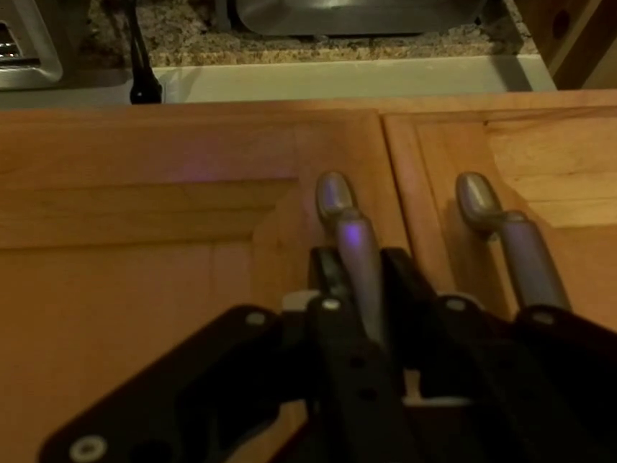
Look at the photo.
- Depth of the spot at (204,368) from the viewer in centimeters?
= 10.0
- Depth of the slim bar handle at (358,245) from the viewer in centimeters?
= 16.4
- Depth of the spot at (168,207) from the viewer in centimeters?
= 20.1
- Depth of the spot at (368,389) from the viewer in centimeters?
= 9.1
- Depth of the spot at (603,331) from the viewer in centimeters?
= 12.1
- Depth of the spot at (204,255) from the viewer in centimeters?
= 20.0
- Nearer to camera: the spot at (435,107), or the spot at (93,315)?
= spot at (93,315)
